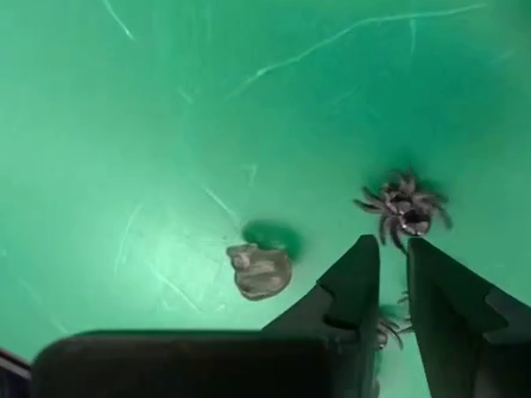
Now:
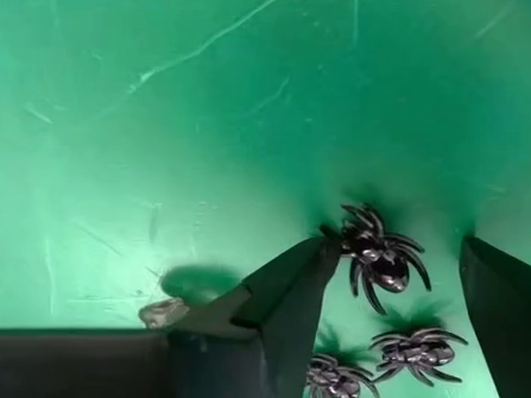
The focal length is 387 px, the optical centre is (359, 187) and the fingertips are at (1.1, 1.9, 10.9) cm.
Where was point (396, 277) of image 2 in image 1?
[420, 222]
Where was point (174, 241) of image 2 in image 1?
[257, 198]
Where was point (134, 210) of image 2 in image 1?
[235, 171]
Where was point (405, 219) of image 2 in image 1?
[435, 181]
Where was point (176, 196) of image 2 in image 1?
[266, 163]
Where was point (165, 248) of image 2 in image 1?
[250, 204]
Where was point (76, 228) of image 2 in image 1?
[192, 183]
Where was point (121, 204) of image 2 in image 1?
[226, 167]
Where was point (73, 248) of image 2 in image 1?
[186, 198]
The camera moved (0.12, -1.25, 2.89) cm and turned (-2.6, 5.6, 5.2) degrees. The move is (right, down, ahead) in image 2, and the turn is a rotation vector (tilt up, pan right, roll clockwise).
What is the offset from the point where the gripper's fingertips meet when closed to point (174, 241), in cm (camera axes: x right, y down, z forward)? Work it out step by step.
Same point in image 1: (257, 198)
Lens distortion: small
Corrected for the turn = (257, 198) rotated by (2.6, -5.6, -5.2) degrees = (216, 192)
Disparity in y = 192 - 241 = -49 px
Pixels from centre = 192 - 187 = 5 px
Depth = (focal length * move down - pixels from centre * move ahead) / disparity = (387 * (-1.25) - 5 * 2.89) / (-49) = (-483.75 - 14.45) / (-49) = -498.2 / (-49) = 10.2 cm
Right of the camera = (x - centre x) * depth / focal length = (174 - 359) * 10.2 / 387 = -4.9 cm
Down from the camera = (y - centre y) * depth / focal length = (241 - 187) * 10.2 / 387 = 1.4 cm
Offset = (right, down, depth) - fingertips = (-4.9, 1.4, 10.2) - (1.1, 1.9, 10.9) = (-6.0, -0.5, -0.7) cm
Is that point where the fingertips would close? no
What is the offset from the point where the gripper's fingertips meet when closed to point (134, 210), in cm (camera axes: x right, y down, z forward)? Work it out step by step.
Same point in image 1: (235, 171)
Lens distortion: small
Corrected for the turn = (235, 171) rotated by (2.6, -5.6, -5.2) degrees = (190, 166)
Disparity in x = 190 - 134 = 56 px
Pixels from centre = 190 - 359 = -169 px
Depth = (focal length * move right - pixels from centre * move ahead) / disparity = (387 * 0.12 - (-169) * 2.89) / 56 = (46.44 - (-488.41)) / 56 = 534.85 / 56 = 9.6 cm
Right of the camera = (x - centre x) * depth / focal length = (134 - 359) * 9.6 / 387 = -5.6 cm
Down from the camera = (y - centre y) * depth / focal length = (210 - 187) * 9.6 / 387 = 0.6 cm
Offset = (right, down, depth) - fingertips = (-5.6, 0.6, 9.6) - (1.1, 1.9, 10.9) = (-6.7, -1.3, -1.3) cm
Is that point where the fingertips would close? no
